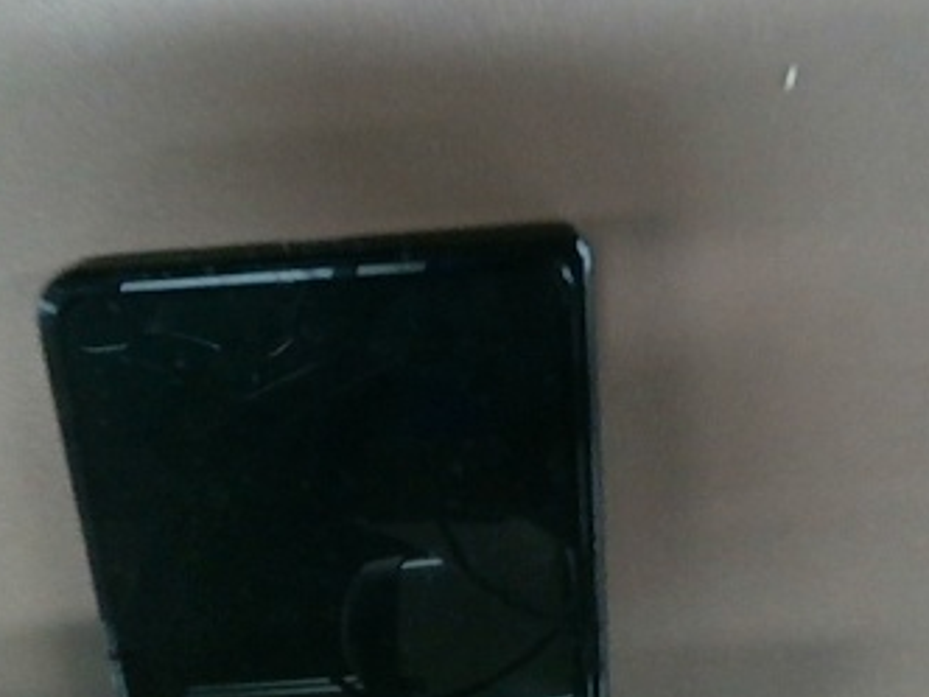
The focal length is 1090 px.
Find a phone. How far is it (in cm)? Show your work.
Position in the image: (334, 438)
Endpoints: (112, 656), (604, 637)
Size in pixels = sqrt((604 - 112)^2 + (656 - 637)^2) = 492 px
Real size: about 7.1 cm
Depth = focal length * real size / size in pixels = 1090 * 7.1 / 492 = 15.7 cm
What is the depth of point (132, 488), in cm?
14.5
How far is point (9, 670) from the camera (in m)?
0.16
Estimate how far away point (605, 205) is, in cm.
14.4
